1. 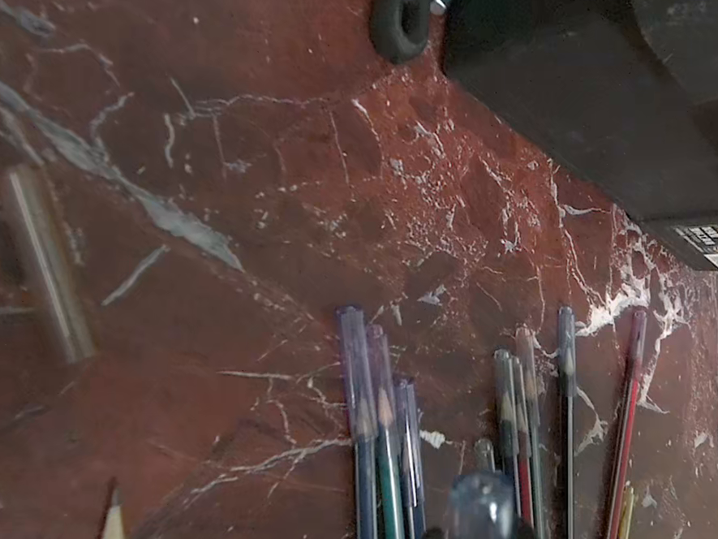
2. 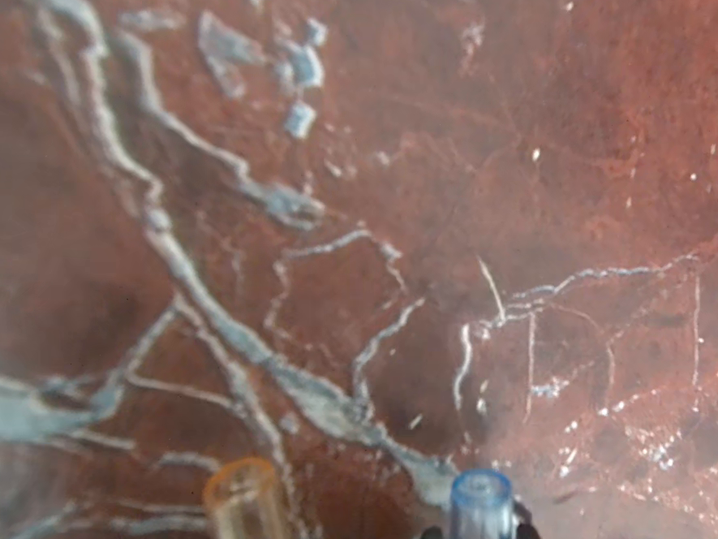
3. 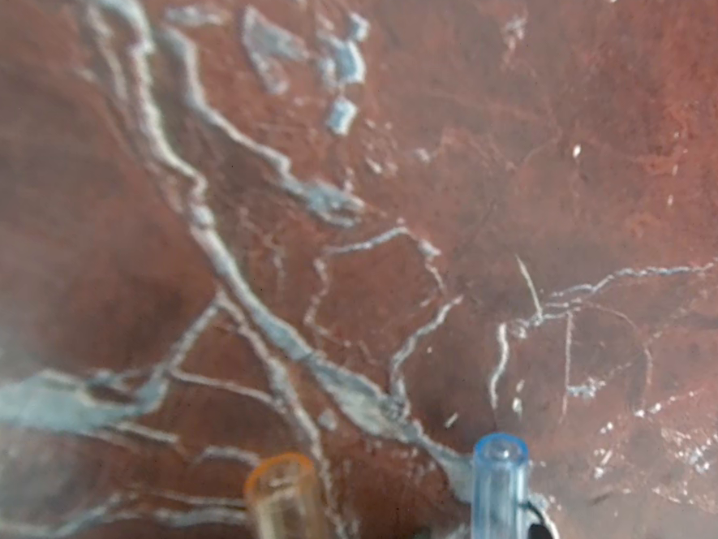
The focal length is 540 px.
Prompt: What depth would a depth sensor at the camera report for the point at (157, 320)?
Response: 7.9cm.

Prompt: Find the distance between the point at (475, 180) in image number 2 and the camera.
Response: 8.9cm.

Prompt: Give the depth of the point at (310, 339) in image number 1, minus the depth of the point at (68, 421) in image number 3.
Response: 12.3cm.

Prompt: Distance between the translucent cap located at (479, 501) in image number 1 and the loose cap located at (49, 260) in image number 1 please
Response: 12.1cm.

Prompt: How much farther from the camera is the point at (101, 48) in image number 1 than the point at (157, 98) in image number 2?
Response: 9.3cm.

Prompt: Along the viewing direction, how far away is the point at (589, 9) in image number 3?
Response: 8.1cm.

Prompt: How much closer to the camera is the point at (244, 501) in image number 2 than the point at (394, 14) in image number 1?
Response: 12.8cm.

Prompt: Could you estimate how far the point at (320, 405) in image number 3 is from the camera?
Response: 8.8cm.

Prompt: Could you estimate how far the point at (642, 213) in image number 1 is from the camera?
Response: 33.8cm.

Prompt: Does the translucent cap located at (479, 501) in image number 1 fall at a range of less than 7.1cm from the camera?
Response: No.

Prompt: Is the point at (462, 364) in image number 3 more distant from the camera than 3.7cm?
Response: Yes.

